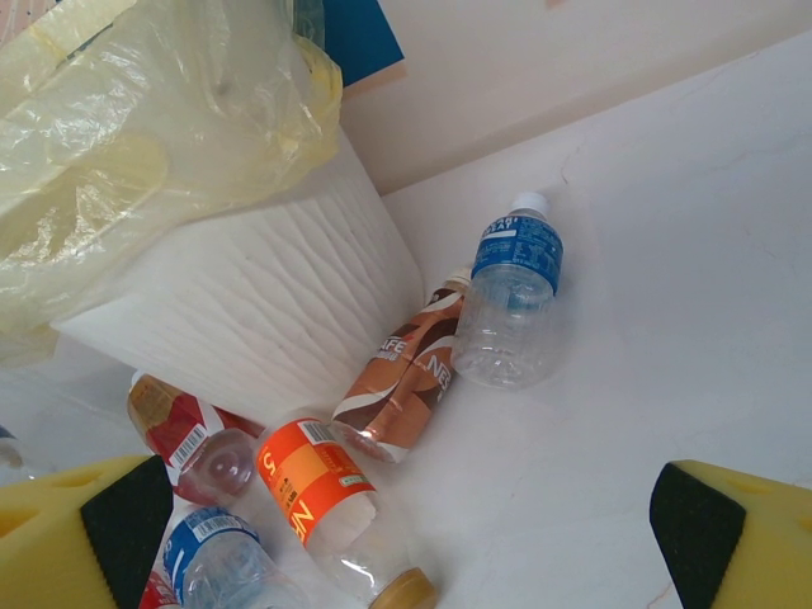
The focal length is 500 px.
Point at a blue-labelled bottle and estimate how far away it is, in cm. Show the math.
Pixel: (514, 286)
Edge pixels: (471, 279), (554, 298)
Apparent span = sqrt((554 - 471)^2 + (298 - 279)^2) = 85 px
Actual span: about 6.1 cm
Depth = focal length * actual span / apparent span = 500 * 6.1 / 85 = 35.9 cm
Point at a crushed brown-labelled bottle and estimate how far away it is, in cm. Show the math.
Pixel: (404, 382)
Edge pixels: (386, 341), (448, 385)
Apparent span = sqrt((448 - 386)^2 + (385 - 341)^2) = 76 px
Actual span: about 5.5 cm
Depth = focal length * actual span / apparent span = 500 * 5.5 / 76 = 36.2 cm
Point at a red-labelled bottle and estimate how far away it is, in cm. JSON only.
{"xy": [192, 438], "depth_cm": 38.6}
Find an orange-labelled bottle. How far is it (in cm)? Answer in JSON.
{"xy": [319, 487], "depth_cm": 32.0}
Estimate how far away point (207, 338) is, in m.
0.298
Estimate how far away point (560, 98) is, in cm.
49.1
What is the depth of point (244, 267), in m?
0.277
